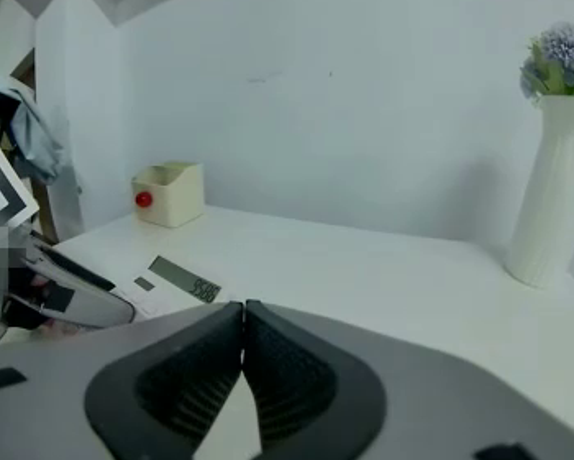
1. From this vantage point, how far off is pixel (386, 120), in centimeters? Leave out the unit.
44.6
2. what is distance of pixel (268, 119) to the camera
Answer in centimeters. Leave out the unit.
53.0
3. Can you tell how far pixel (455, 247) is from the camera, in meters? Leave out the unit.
0.395
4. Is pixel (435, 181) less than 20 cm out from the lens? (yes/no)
no
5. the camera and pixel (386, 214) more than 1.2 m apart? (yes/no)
no
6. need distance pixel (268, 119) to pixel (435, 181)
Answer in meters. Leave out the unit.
0.383
